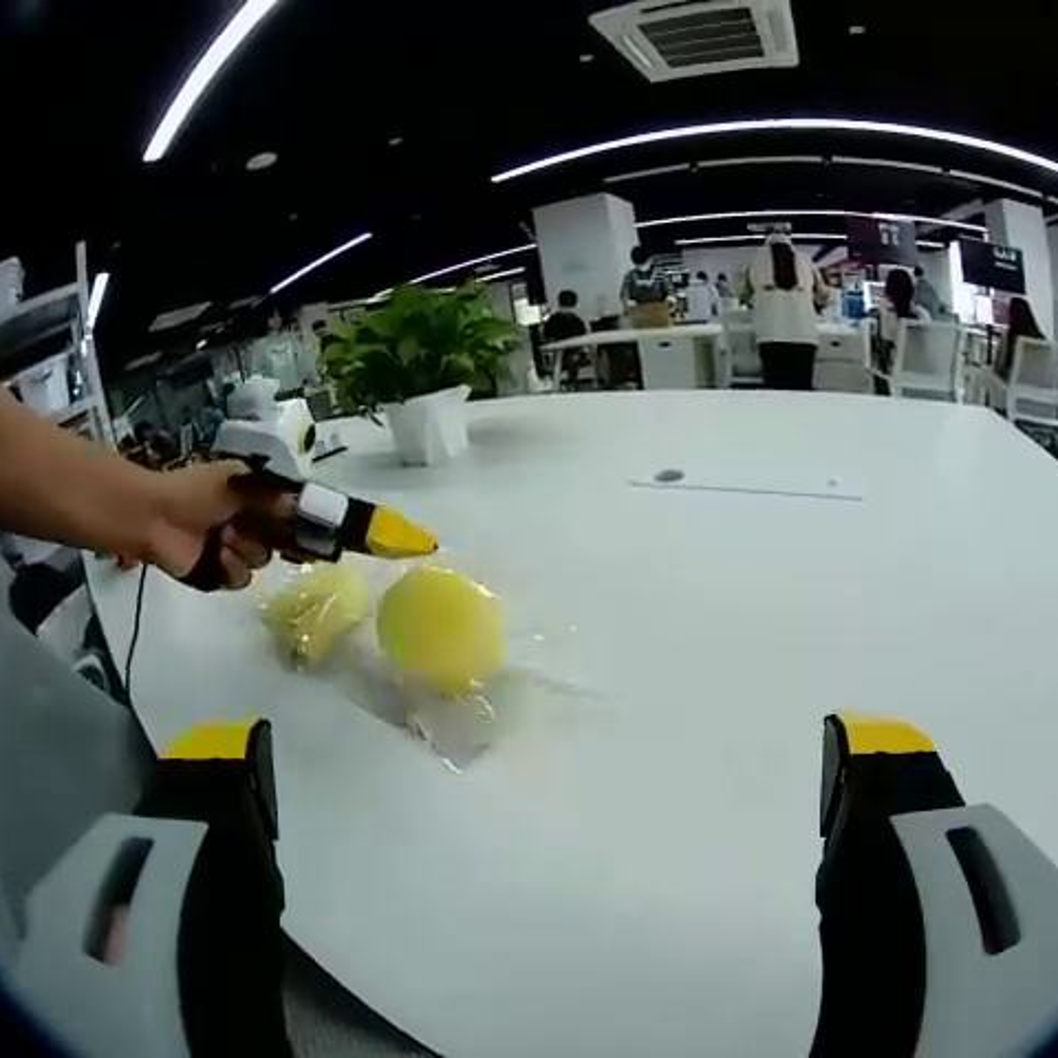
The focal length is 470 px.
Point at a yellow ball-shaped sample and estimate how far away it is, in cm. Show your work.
Pixel: (439, 622)
Edge pixels: (383, 599), (503, 659)
Span in the image = √((503 − 383)² + (659 − 599)²) = 134 px
Actual span ≈ 8.6 cm
Distance from the camera = focal length × actual span / span in the image = 470 × 8.6 / 134 = 30.2 cm
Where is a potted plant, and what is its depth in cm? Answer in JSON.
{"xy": [408, 358], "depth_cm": 64.9}
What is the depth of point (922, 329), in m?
1.62
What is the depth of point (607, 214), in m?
4.64
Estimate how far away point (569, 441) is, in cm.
83.8
